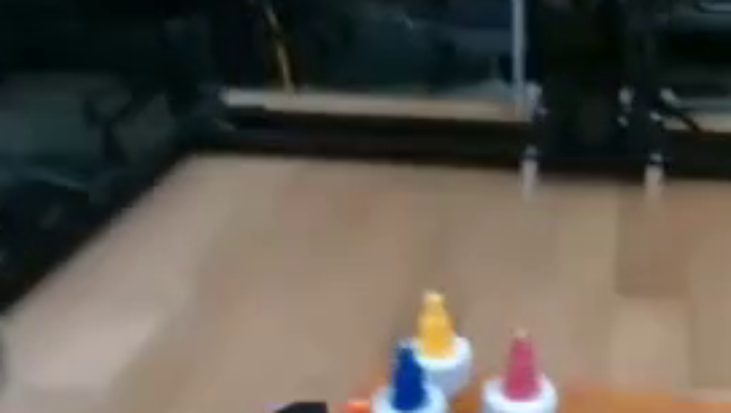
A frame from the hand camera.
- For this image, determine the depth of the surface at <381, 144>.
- 32.7 in, roughly.
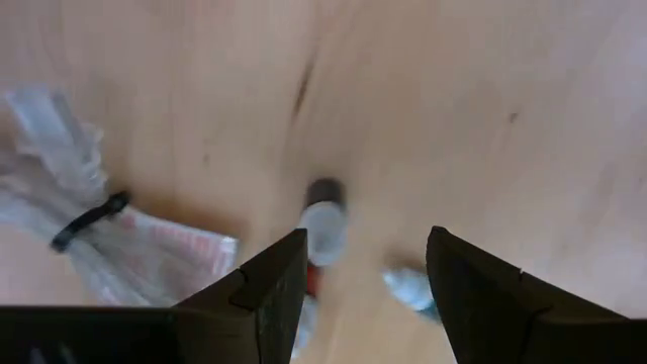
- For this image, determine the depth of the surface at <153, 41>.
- 4.9 in, roughly.
